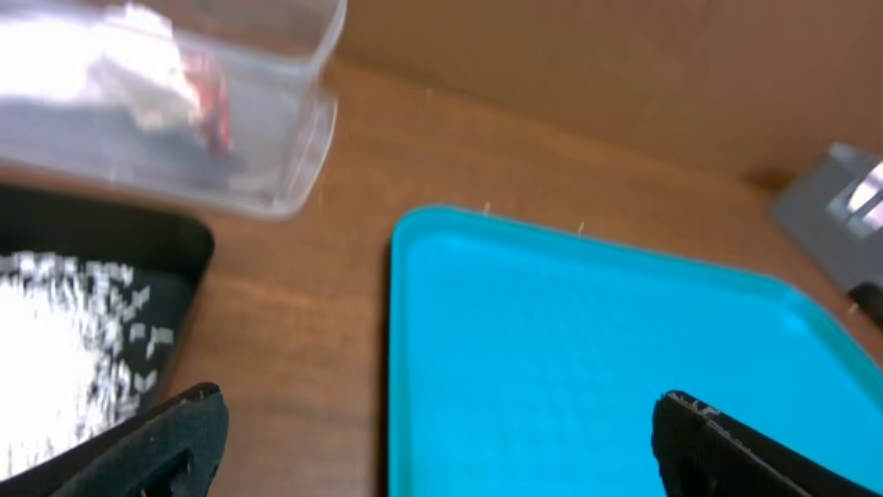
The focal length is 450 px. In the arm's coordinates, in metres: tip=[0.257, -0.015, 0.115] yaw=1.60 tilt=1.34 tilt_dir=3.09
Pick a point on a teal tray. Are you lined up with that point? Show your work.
Teal tray: at (556, 325)
Spot straight below the gripper: below the image
Offset right in the image ≈ 0.124 m
Offset up in the image ≈ 0.152 m
Image right, in the arm's axes = (cos(yaw), sin(yaw)) = (cos(1.60), sin(1.60)) = (-0.029, 1.000)
Image up, in the arm's axes = (-sin(yaw), cos(yaw)) = (-1.000, -0.029)
Move = offset right × image right + offset up × image up = 0.124 × (-0.029, 1.000) + 0.152 × (-1.000, -0.029) = (-0.156, 0.120) m
New position = tip + move = (0.257, -0.015) + (-0.156, 0.120) = (0.101, 0.105) m
Distance to move = √((-0.156)² + 0.120²) = 0.197 m
Lined up (within 0.02 m)? 0.197 ≥ 0.02, so no
